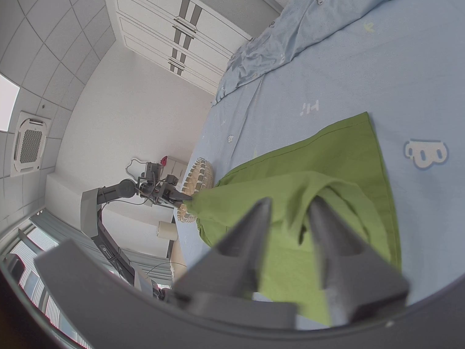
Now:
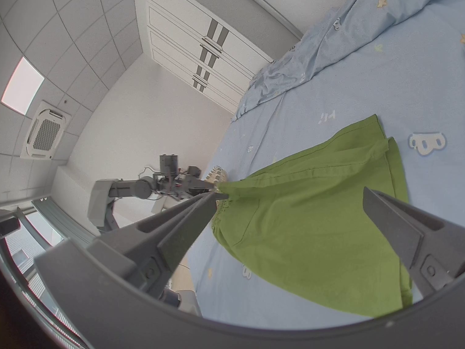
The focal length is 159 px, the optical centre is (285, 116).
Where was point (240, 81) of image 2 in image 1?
[218, 61]
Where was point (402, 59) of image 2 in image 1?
[397, 43]
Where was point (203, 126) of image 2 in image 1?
[185, 110]
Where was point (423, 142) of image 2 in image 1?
[422, 152]
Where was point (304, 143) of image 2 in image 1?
[286, 137]
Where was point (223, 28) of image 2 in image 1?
[196, 6]
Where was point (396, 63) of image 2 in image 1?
[390, 48]
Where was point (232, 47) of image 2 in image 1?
[206, 26]
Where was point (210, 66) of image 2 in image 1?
[186, 48]
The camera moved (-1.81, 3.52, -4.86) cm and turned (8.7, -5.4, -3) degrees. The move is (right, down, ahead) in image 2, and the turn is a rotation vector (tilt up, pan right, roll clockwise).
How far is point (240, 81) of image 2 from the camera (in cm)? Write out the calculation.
In image 1: (218, 61)
Lens distortion: small
Corrected for the turn = (218, 61) rotated by (-8.7, 5.4, 3) degrees = (239, 85)
Parallax in y = 85 - 81 = 4 px, too small to triangulate
Depth by eye ≈ 177.6 cm
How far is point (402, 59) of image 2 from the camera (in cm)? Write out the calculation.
In image 1: (397, 43)
Lens distortion: too large to triangulate
Depth by eye ≈ 27.1 cm
